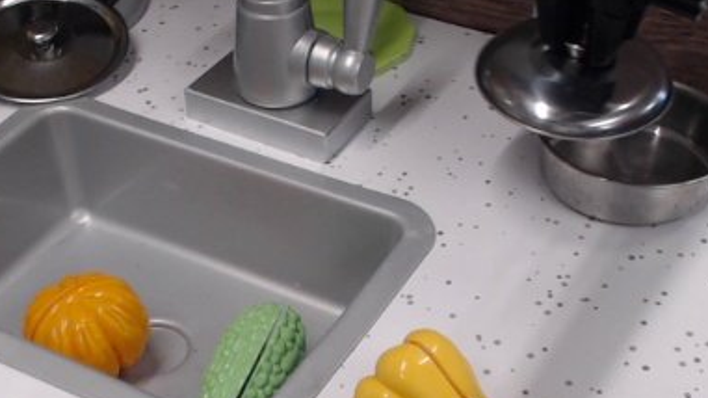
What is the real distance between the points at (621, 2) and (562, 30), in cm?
4.8
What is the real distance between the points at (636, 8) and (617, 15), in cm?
0.8
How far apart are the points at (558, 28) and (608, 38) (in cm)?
3.0
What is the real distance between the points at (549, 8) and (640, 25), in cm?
4.3
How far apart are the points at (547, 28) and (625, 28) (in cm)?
4.2
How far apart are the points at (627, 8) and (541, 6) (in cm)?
4.5
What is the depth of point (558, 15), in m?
0.52
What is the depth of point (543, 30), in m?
0.53
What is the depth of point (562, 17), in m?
0.52
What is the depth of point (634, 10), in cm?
48.9
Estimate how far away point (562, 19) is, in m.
0.52
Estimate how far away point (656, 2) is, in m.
0.48
